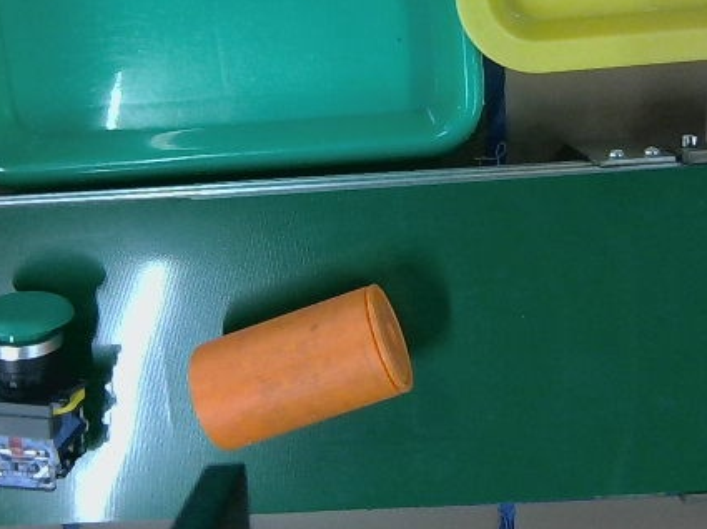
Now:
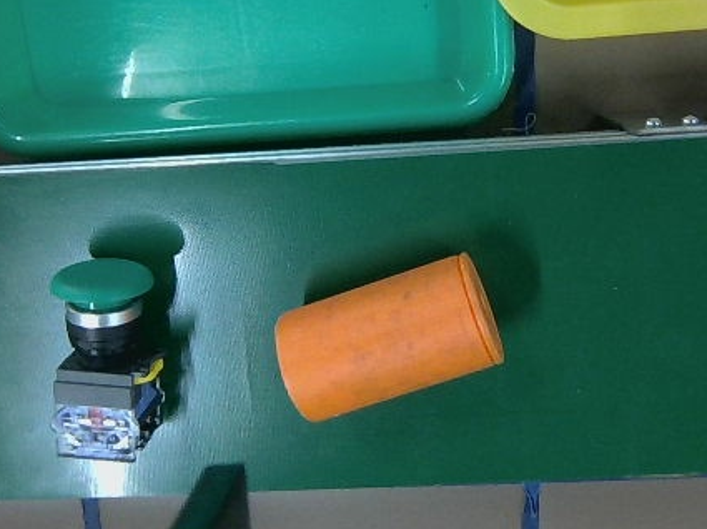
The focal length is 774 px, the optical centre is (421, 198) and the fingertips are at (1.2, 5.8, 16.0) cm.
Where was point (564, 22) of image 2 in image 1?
[533, 56]
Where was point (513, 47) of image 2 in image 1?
[482, 80]
